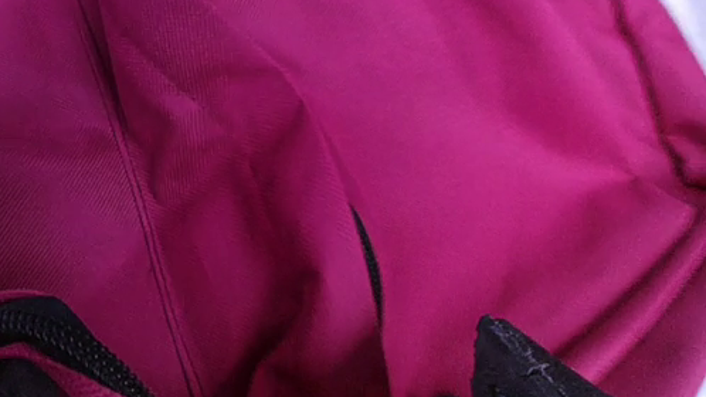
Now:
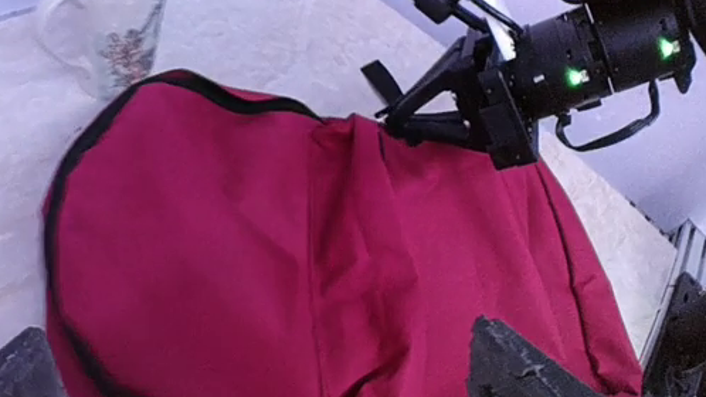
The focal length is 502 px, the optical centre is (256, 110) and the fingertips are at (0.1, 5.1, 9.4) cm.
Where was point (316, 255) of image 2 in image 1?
[120, 123]
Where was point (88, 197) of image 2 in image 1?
out of view
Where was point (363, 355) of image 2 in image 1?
[247, 298]
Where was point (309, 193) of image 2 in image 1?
[78, 8]
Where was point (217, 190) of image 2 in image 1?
out of view
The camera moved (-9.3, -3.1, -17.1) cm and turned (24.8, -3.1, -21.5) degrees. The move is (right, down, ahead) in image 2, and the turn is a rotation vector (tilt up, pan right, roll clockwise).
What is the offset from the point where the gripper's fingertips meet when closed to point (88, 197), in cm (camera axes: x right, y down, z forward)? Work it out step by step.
In image 1: out of view, so can't triangulate
Depth ≈ 26.4 cm
Right of the camera ≈ -9.3 cm
Down from the camera ≈ 4.8 cm
Offset = (right, down, depth) - fingertips = (-9.3, 4.8, 26.4) - (0.1, 5.1, 9.4) = (-9.4, -0.3, 17.0) cm
Between the fingers? no
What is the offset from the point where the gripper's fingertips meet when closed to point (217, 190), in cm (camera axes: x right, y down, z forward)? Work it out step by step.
In image 1: out of view, so can't triangulate
Depth ≈ 31.9 cm
Right of the camera = (x - centre x) · depth / focal length = (217 - 256) · 31.9 / 502 = -2.5 cm
Down from the camera = (y - centre y) · depth / focal length = (190 - 110) · 31.9 / 502 = 5.1 cm
Offset = (right, down, depth) - fingertips = (-2.5, 5.1, 31.9) - (0.1, 5.1, 9.4) = (-2.6, 0.0, 22.5) cm
Between the fingers? no
